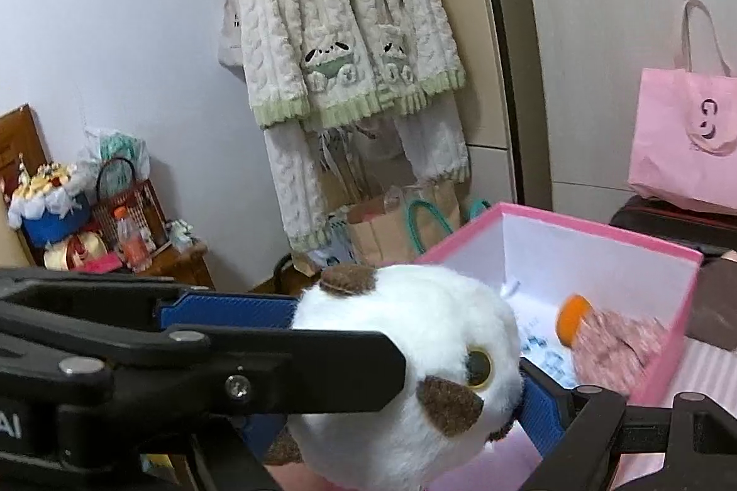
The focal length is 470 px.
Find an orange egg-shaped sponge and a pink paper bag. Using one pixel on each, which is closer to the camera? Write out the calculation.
Orange egg-shaped sponge: pixel (576, 307), depth ≈ 39.2 cm
Pink paper bag: pixel (709, 137), depth ≈ 73.6 cm
Comparison: 39.2 < 73.6
Closer to the camera: orange egg-shaped sponge
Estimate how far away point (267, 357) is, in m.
0.09
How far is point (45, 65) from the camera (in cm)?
101.8
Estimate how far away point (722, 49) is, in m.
0.71
